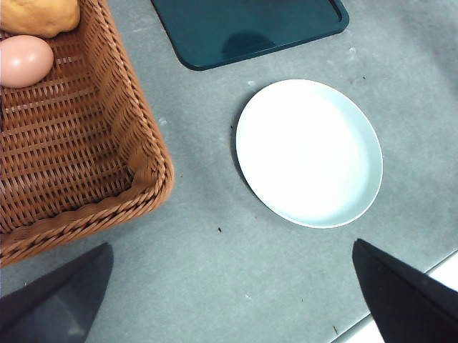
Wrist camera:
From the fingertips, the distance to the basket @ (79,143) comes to 26.7 cm.
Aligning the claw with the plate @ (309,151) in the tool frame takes 9.0 cm right and 4.5 cm down.
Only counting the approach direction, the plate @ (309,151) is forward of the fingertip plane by 27.5 cm.
